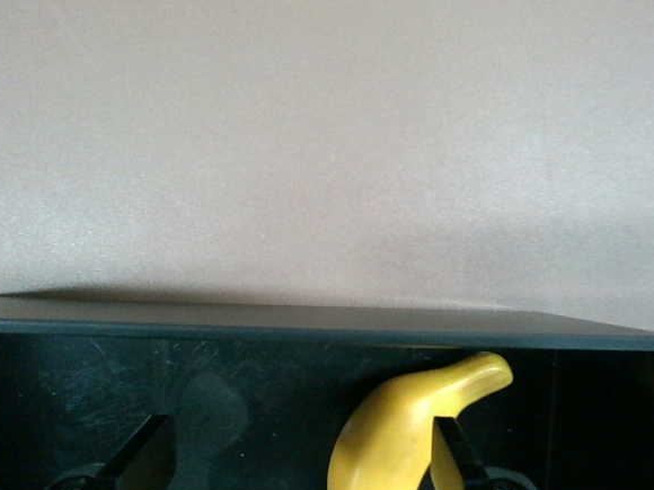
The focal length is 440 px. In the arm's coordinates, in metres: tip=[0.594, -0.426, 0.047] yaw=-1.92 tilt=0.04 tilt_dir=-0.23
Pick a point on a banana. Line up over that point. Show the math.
Banana: at (400, 452)
Where the gripper would land: (310, 396)
Offset right in the picture: about 0.040 m
Offset up in the picture: about -0.012 m
Picture right, in the arm's axes = (cos(yaw), sin(yaw)) = (cos(-1.92), sin(-1.92)) = (-0.342, -0.940)
Picture up, in the arm's axes = (-sin(yaw), cos(yaw)) = (0.940, -0.342)
Move = offset right * picture right + offset up * picture up = 0.040 * (-0.342, -0.940) + (-0.012) * (0.940, -0.342) = (-0.025, -0.033) m
New position = tip + move = (0.594, -0.426) + (-0.025, -0.033) = (0.569, -0.459) m
Length of the move = sqrt((-0.025)^2 + (-0.033)^2) = 0.041 m
Lined up to begin with (within 0.02 m)? 0.041 >= 0.02, so no
